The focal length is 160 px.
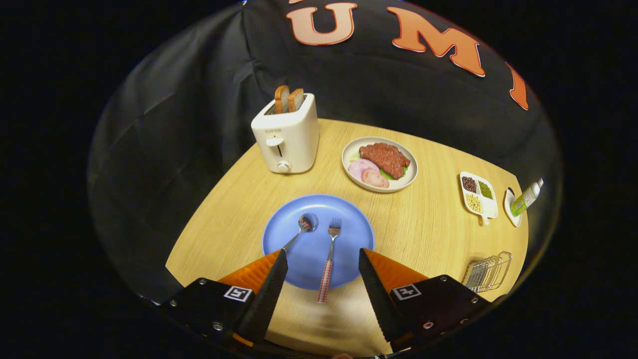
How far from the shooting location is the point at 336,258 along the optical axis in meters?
0.265

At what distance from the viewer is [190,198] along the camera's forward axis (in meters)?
0.633

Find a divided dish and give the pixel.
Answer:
(478, 193)

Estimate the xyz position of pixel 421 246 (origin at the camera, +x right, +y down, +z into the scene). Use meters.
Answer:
(0.198, 0.138, 0.264)

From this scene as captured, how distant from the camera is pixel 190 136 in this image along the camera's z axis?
0.543 metres

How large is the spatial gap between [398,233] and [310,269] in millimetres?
186

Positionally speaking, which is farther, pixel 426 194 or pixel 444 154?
pixel 444 154

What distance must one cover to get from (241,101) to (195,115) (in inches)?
10.10

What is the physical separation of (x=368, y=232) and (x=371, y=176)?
0.157 m

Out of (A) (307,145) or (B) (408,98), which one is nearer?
(A) (307,145)

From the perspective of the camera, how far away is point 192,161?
0.599m

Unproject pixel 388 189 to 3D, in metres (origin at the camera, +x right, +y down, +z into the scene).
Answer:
(0.140, 0.009, 0.335)

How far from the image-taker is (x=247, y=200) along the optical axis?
371 mm

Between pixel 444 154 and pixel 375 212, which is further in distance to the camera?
pixel 444 154

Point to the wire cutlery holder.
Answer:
[487, 273]

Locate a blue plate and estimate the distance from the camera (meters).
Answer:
[348,249], 0.274 meters

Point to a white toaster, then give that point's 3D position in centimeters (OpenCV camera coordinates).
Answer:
[286, 137], at (-7.3, -11.1, 30.6)

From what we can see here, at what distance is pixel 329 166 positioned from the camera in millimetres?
425

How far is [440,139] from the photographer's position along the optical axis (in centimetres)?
53.9

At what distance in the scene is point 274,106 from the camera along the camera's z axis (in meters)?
0.348

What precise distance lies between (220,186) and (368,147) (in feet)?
1.482

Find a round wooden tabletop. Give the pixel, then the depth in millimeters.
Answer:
[428,235], 276 millimeters

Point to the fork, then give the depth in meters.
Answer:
(329, 257), 0.261 meters
